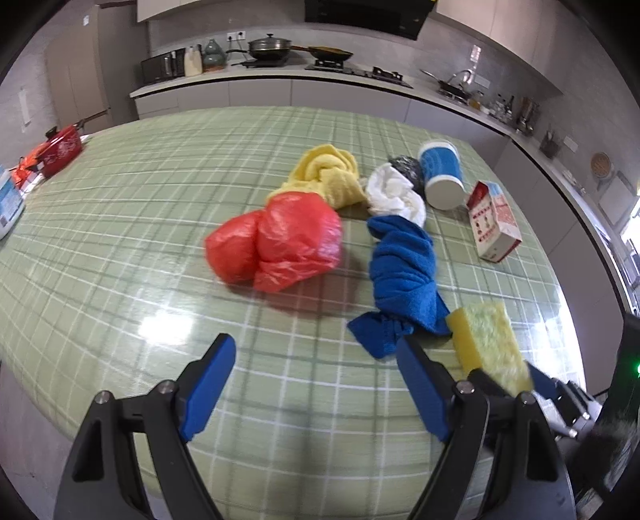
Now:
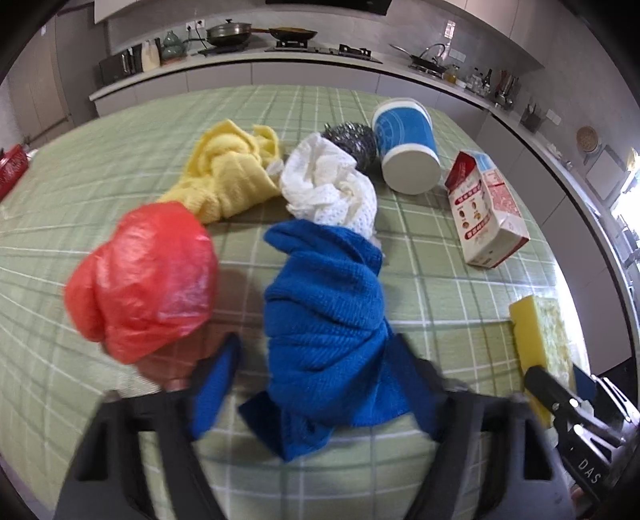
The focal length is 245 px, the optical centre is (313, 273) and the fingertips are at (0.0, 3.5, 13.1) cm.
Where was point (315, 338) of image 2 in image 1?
[407, 275]
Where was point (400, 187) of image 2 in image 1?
[436, 204]
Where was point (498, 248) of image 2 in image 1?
[500, 246]
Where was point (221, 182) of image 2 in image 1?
[329, 187]
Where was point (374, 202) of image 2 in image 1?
[424, 211]
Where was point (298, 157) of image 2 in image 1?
[376, 178]
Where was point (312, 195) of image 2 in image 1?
[389, 203]
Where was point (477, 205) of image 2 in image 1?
[487, 218]
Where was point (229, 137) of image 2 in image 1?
[332, 157]
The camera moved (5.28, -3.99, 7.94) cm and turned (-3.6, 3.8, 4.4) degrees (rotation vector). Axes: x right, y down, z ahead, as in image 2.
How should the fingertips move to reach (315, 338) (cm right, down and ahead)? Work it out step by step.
In image 1: (407, 275)
Lens distortion: small
Corrected for the turn = (407, 275) rotated by (3.6, -3.8, -4.4) degrees = (388, 253)
Shift in y = 253 - 338 = -85 px
Pixels from centre = 253 - 273 = -20 px
Depth = (focal length × move down - pixels from centre × move ahead) / shift = (245 × (-3.99) - (-20) × 7.94) / (-85) = (-977.55 - (-158.8)) / (-85) = -818.75 / (-85) = 9.6 cm
Right of the camera = (x - centre x) × depth / focal length = (315 - 313) × 9.6 / 245 = 0.1 cm
Down from the camera = (y - centre y) × depth / focal length = (338 - 273) × 9.6 / 245 = 2.5 cm
From the fingertips = (right, down, depth) - fingertips = (0.1, 2.5, 9.6) - (0.0, 3.5, 13.1) = (0.1, -1.0, -3.5) cm
Would the fingertips close on that exact spot? maybe
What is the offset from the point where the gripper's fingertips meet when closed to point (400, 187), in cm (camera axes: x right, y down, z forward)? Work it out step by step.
In image 1: (436, 204)
Lens distortion: too large to triangulate
Depth by eye ≈ 19.1 cm
Right of the camera ≈ 7.5 cm
Down from the camera ≈ -7.4 cm
From the fingertips = (right, down, depth) - fingertips = (7.5, -7.4, 19.1) - (0.0, 3.5, 13.1) = (7.5, -10.9, 6.0) cm
Would the fingertips close on that exact spot? no
